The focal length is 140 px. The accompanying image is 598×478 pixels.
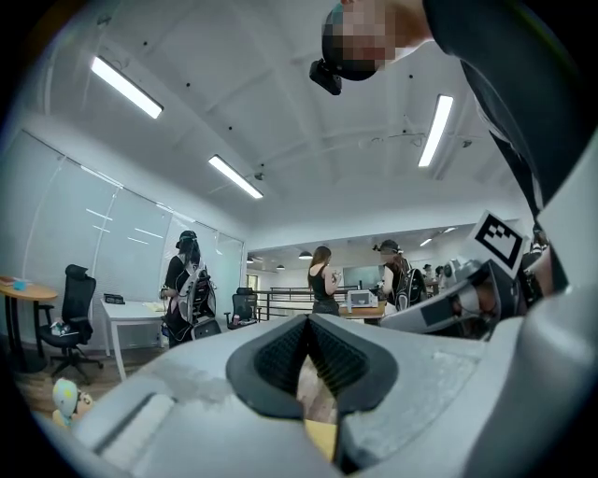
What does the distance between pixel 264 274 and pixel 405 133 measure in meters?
5.164

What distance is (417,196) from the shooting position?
2.580 meters

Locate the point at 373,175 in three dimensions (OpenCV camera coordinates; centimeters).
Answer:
(162.7, -152.5, 285.0)

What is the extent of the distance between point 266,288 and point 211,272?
7.028 ft

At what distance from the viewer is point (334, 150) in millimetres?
2328

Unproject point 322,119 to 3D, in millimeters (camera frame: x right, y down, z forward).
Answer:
(325, -1920, 1783)

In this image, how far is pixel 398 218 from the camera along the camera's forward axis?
2.654 metres

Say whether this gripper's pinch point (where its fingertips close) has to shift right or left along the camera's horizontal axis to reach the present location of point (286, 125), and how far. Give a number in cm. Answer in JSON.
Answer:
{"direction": "left", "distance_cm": 25.8}

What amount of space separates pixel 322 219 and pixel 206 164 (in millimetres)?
2841

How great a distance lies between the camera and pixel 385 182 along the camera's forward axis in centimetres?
285.0

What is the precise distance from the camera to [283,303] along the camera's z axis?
3846mm

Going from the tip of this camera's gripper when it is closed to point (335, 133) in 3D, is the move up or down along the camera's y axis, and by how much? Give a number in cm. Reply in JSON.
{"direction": "up", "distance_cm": 188.2}

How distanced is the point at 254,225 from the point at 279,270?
1685mm

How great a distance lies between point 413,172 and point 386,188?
2.431ft

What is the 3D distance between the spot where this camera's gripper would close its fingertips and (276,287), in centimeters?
460.4

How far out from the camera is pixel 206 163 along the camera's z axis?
2.411 metres

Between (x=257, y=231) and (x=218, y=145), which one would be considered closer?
(x=218, y=145)

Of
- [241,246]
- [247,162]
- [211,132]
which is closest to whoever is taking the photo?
[211,132]

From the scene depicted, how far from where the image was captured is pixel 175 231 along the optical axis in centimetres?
201.6

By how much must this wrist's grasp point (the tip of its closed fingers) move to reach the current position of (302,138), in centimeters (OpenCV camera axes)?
(-0.3, -182.3, 199.3)

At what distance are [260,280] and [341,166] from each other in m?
4.158

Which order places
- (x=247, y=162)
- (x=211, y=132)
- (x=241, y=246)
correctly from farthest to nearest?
(x=241, y=246) → (x=247, y=162) → (x=211, y=132)

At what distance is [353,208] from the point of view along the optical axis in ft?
9.917

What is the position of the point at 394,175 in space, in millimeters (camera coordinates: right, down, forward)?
(2078, -1496, 2659)

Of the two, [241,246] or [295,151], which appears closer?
[295,151]

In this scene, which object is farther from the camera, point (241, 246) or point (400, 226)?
point (241, 246)

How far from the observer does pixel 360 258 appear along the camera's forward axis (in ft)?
13.589
